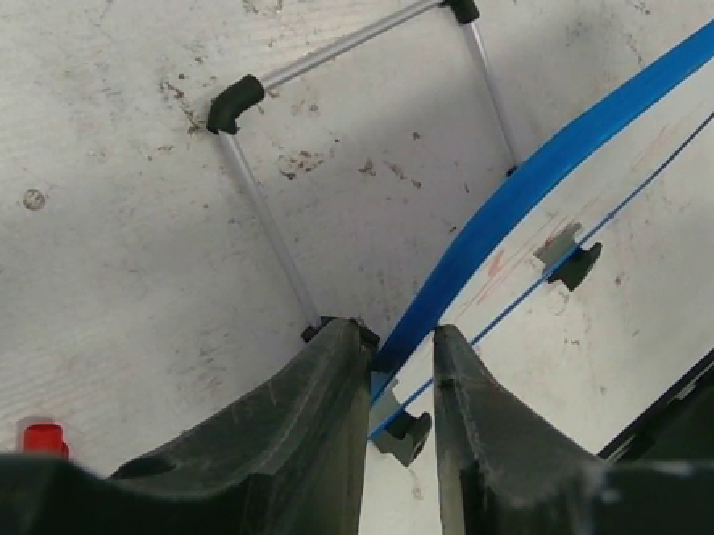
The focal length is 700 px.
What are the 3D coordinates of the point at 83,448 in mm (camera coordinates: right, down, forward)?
(-92, 61, 244)

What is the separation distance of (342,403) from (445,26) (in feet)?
0.890

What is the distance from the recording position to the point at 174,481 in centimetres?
6.9

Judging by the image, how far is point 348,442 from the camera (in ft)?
0.379

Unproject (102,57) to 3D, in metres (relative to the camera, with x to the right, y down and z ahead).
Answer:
(-0.085, -0.071, 0.242)

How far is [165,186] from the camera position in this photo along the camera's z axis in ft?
0.845

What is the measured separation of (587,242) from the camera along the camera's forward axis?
1.347 feet

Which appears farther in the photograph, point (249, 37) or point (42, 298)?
point (249, 37)

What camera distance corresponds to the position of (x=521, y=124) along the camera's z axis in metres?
0.371

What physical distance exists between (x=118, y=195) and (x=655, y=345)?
1.205 ft

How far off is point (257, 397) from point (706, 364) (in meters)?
0.504

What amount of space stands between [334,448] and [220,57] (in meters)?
0.204

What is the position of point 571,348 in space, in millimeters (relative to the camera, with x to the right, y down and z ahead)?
(128, 49, 407)

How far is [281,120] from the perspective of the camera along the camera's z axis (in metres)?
0.284

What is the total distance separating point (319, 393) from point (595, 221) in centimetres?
35.1

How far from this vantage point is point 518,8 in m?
0.365

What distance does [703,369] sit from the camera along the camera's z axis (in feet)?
1.670

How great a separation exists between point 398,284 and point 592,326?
0.521 feet

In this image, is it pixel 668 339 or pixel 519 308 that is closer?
pixel 519 308

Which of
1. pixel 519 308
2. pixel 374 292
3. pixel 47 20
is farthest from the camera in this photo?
pixel 519 308

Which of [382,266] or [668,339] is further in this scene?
[668,339]

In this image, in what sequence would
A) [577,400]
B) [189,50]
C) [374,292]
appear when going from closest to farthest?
[189,50] → [374,292] → [577,400]

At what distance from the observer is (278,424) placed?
0.090 metres
